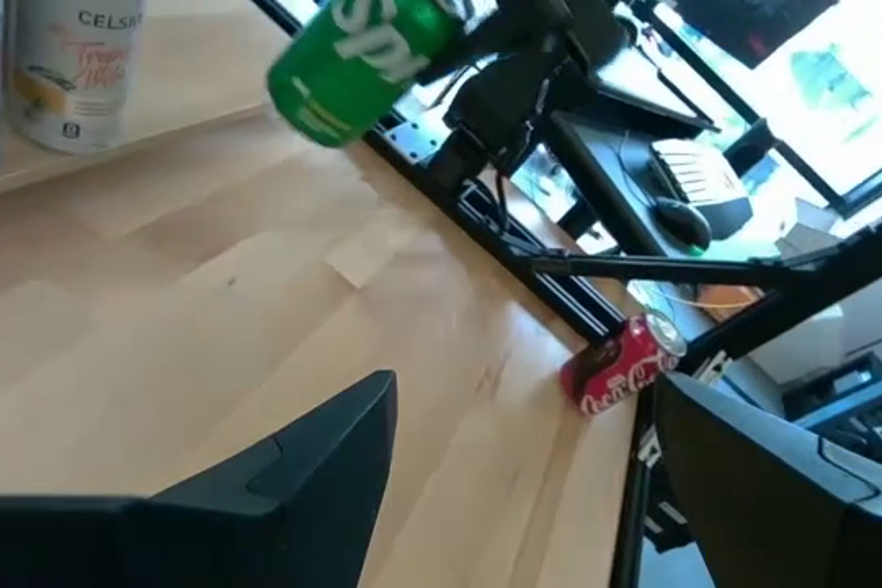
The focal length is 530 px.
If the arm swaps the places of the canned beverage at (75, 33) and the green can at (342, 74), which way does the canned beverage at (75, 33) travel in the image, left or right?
right
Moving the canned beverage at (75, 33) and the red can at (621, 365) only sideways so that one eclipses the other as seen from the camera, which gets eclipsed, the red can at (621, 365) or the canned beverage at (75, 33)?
the red can
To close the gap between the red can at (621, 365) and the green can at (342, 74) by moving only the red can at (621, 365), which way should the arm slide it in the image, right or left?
left
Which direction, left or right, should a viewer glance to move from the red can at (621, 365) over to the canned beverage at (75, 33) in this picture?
left
